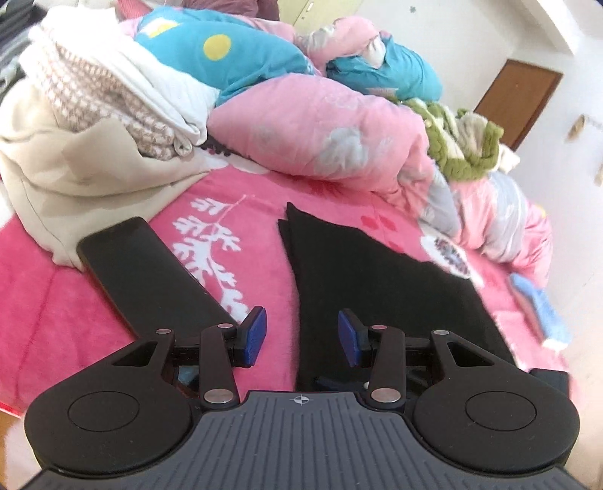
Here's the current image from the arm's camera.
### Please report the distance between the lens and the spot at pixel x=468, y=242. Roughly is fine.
72 cm

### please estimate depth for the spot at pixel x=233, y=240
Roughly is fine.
30 cm

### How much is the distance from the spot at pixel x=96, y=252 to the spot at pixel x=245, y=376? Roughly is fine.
15 cm

